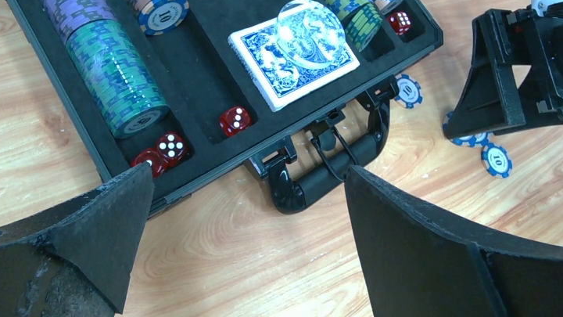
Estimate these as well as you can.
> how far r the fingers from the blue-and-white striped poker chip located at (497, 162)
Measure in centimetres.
It's 34 centimetres.
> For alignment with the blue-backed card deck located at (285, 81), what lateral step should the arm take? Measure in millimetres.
Should be 26 millimetres right.
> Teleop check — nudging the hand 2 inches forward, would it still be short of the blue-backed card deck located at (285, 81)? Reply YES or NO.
YES
